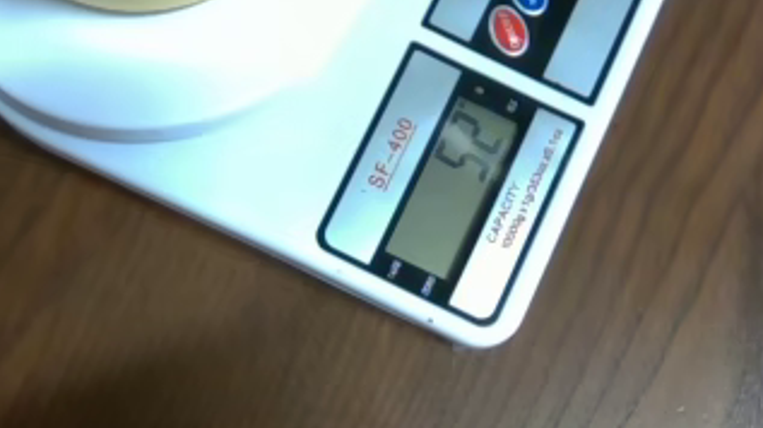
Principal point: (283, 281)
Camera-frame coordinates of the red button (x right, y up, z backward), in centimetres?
(6.6, 7.6, -23.0)

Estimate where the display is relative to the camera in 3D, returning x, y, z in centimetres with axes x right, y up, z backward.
(5.5, 3.9, -22.4)

